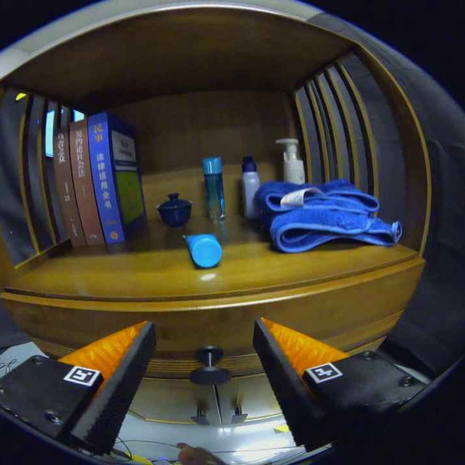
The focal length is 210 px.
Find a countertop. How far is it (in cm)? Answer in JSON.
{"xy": [146, 274], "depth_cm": 21.5}
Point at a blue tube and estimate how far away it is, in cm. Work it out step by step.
Pixel: (203, 250)
Endpoints: (190, 254), (220, 245)
Apparent size = √((220 - 190)² + (254 - 245)²) = 31 px
Physical size ≈ 3.2 cm
Depth = focal length · physical size / apparent size = 210 · 3.2 / 31 = 21.7 cm
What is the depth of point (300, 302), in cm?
15.3
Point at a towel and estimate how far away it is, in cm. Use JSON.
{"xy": [327, 216], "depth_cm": 20.6}
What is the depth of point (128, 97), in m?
0.373
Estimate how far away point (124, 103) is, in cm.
40.7
